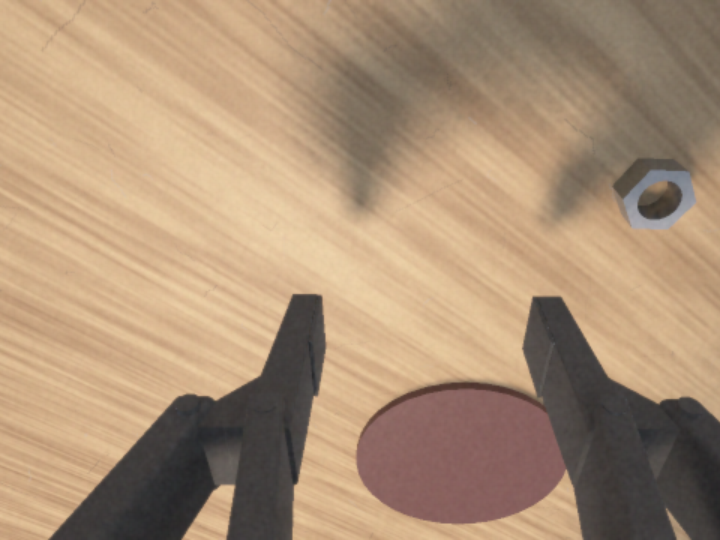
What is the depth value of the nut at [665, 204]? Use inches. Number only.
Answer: 6.0
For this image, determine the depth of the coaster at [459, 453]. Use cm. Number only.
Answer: 22.5
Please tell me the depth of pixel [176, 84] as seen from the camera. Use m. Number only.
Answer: 0.151
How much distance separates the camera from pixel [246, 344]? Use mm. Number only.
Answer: 204
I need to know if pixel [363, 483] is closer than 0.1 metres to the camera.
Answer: No.
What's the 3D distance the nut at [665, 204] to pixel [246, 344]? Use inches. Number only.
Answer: 6.2
